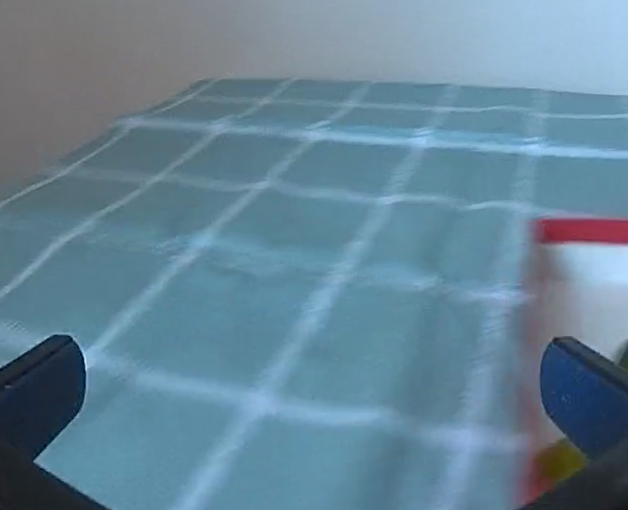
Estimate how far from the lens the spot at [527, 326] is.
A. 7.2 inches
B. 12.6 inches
B.
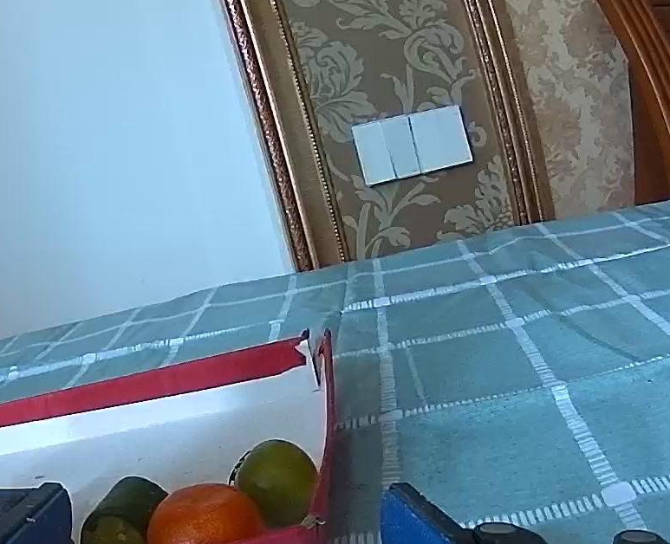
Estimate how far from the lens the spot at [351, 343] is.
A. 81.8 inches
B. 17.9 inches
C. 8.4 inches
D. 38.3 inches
B.
